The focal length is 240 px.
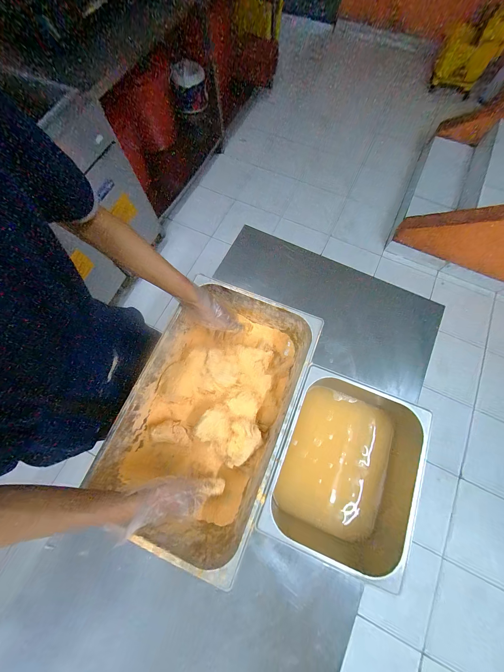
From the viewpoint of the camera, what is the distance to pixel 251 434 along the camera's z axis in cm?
49.0

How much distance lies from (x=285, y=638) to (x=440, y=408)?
1343 mm

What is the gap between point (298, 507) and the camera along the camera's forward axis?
0.513 metres

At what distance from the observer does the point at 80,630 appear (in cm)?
53.4

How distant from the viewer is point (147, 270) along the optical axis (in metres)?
0.477

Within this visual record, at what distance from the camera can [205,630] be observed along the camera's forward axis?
1.702 ft

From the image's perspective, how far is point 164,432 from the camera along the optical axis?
1.793ft

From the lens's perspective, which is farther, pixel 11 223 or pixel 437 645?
pixel 437 645

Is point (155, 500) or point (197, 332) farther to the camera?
point (197, 332)

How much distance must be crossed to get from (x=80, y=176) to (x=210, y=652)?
93.9cm

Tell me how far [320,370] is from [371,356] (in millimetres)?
264

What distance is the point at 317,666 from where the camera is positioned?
0.484 m

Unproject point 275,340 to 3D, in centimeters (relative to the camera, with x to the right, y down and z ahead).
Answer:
(6.4, 1.4, 65.8)

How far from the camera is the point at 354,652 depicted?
1.248m

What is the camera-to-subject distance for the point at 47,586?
548 mm

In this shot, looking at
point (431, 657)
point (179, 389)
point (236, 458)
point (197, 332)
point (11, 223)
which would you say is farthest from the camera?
point (431, 657)

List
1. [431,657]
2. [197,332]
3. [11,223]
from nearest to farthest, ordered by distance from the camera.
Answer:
[11,223], [197,332], [431,657]

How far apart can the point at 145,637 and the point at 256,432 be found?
0.533m

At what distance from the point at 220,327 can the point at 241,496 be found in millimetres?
394

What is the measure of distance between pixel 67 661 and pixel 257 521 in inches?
22.09

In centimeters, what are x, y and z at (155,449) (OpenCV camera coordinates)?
(-24.1, 28.3, 58.9)

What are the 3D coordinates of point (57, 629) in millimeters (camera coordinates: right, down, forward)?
(-436, 658, 530)

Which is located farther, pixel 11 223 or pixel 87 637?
pixel 87 637
